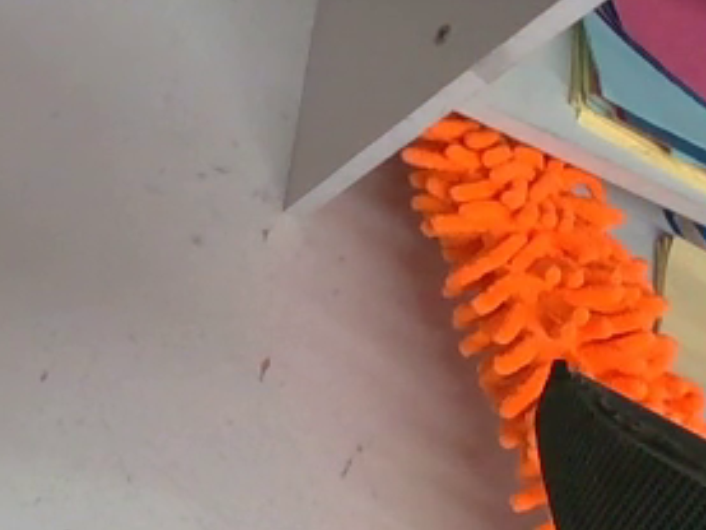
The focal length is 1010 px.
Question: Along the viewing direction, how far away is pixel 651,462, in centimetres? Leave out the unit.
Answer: 11.3

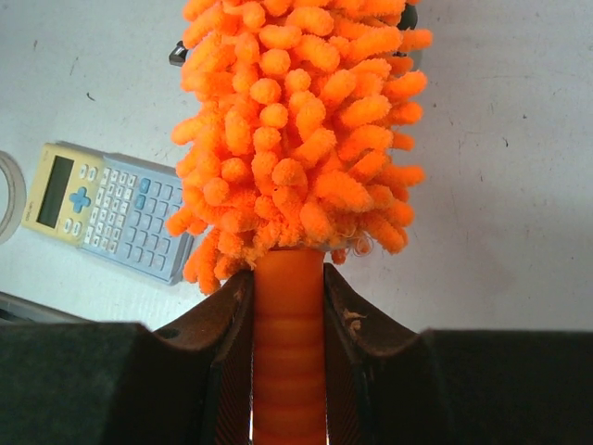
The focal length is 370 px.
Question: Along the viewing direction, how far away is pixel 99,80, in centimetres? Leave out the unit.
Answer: 32.5

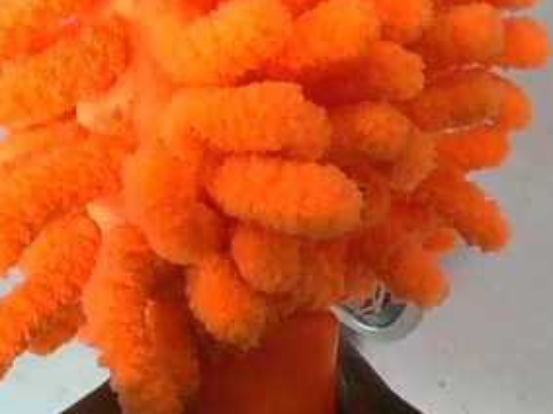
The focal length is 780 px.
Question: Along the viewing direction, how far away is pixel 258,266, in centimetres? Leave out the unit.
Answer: 9.3

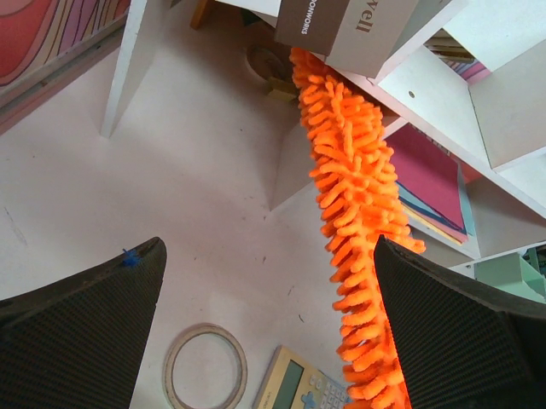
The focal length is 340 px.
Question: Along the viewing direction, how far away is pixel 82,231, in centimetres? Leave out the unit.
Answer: 34.9

